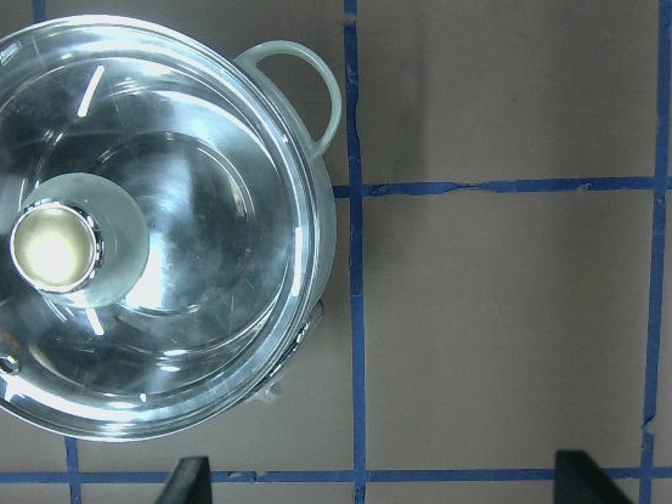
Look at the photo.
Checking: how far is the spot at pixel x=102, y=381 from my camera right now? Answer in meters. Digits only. 0.359
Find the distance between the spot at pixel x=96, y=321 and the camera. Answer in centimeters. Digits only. 38.7
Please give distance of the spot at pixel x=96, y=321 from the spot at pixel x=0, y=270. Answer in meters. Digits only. 0.067
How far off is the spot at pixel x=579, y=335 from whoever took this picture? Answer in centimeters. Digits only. 44.9
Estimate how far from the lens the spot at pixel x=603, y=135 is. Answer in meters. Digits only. 0.432
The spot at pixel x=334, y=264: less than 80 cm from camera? Yes
